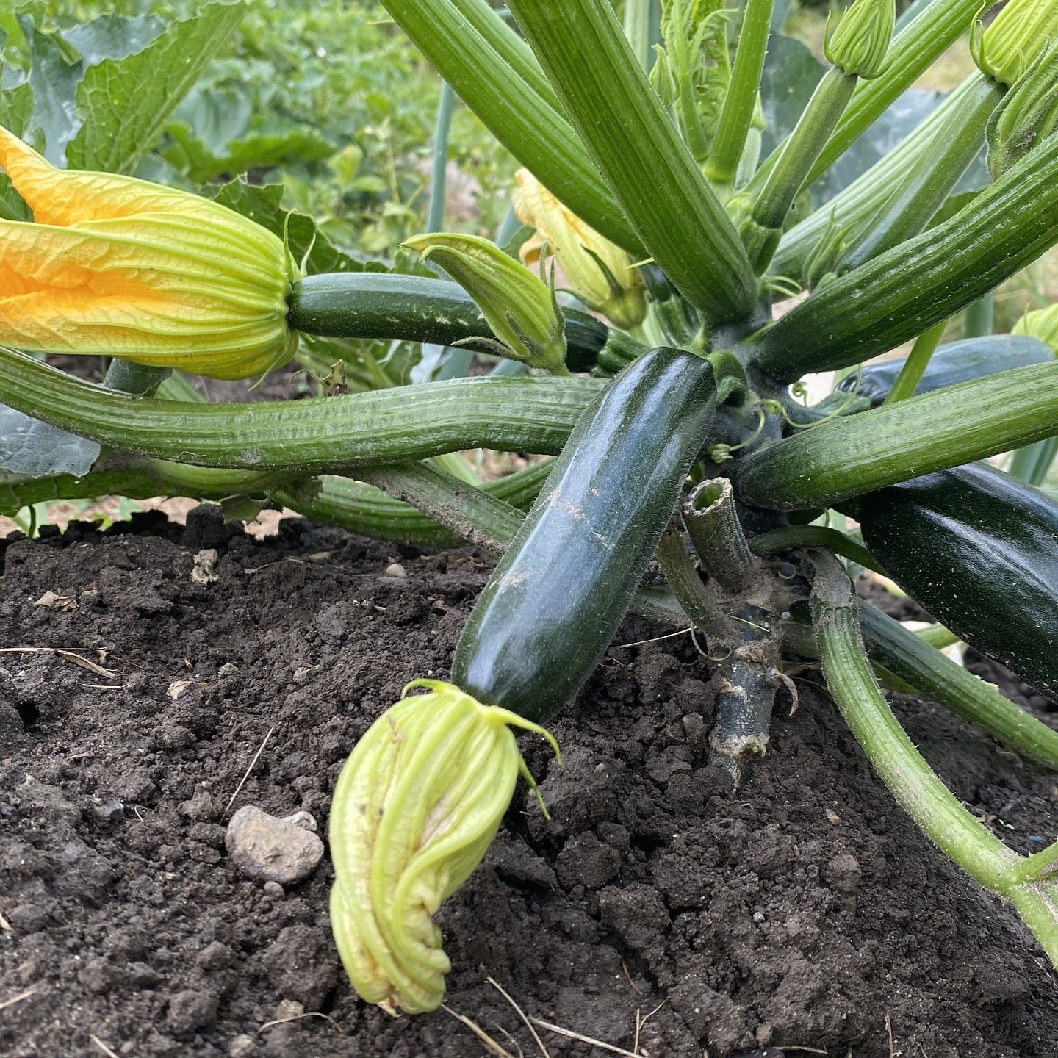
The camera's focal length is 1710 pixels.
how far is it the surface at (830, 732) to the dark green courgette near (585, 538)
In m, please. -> 0.215 m
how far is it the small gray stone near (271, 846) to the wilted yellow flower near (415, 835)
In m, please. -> 0.106 m
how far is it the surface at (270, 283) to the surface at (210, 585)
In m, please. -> 0.161 m
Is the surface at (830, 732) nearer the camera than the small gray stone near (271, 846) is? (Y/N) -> N
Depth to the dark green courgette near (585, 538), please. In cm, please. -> 62.5 cm
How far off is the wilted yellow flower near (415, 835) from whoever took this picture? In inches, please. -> 22.1 in
